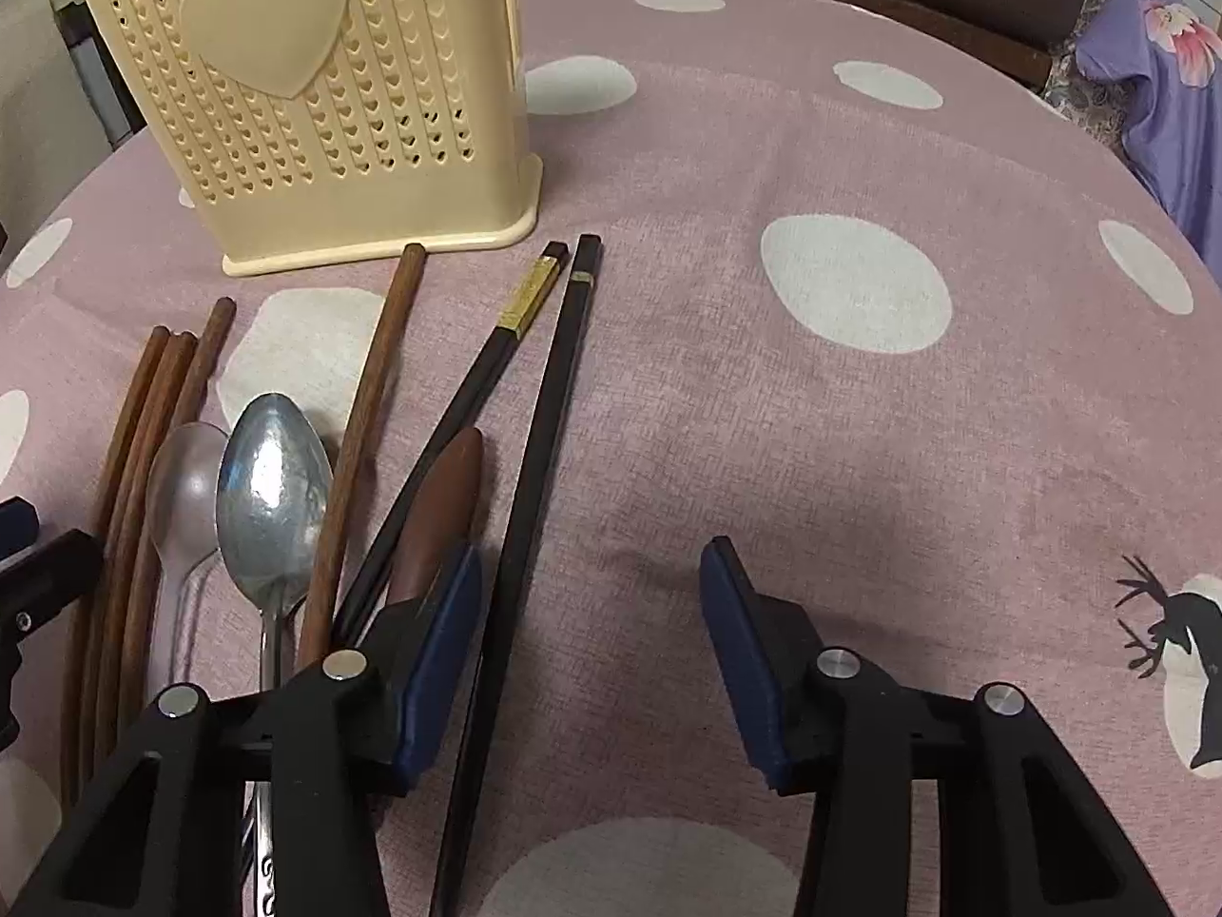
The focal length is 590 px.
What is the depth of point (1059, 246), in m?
0.19
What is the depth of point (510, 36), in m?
0.15
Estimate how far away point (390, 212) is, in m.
0.19
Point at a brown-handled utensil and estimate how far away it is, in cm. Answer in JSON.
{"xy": [436, 504], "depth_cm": 12.8}
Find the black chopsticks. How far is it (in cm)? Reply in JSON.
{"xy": [551, 403], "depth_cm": 15.0}
